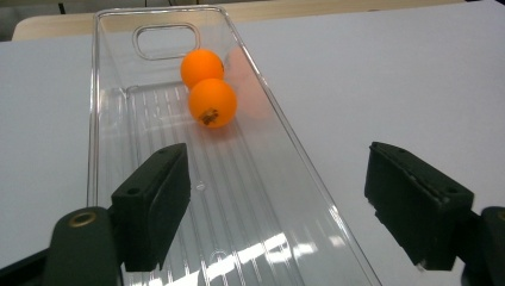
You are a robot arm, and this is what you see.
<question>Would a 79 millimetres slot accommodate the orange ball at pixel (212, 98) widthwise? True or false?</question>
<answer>True.</answer>
